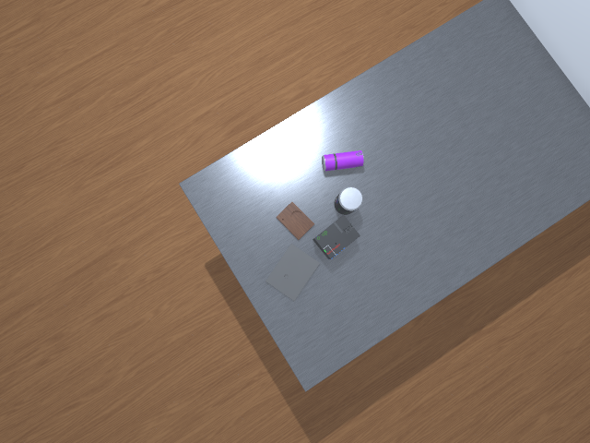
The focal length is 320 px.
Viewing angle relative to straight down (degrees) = 6
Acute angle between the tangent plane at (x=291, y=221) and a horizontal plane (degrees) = 7
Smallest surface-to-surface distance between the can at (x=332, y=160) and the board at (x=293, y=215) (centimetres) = 14.6
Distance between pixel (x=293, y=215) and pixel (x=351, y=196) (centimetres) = 20.7
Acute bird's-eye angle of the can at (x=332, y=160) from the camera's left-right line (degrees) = 7
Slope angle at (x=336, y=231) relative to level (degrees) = 0
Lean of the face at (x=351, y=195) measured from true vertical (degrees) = 90
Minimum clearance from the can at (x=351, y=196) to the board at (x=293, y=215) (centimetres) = 8.6
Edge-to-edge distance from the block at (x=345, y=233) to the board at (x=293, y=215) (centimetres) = 3.1
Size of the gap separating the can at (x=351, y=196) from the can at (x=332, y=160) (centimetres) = 7.6
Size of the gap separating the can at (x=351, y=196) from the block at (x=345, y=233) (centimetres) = 1.2
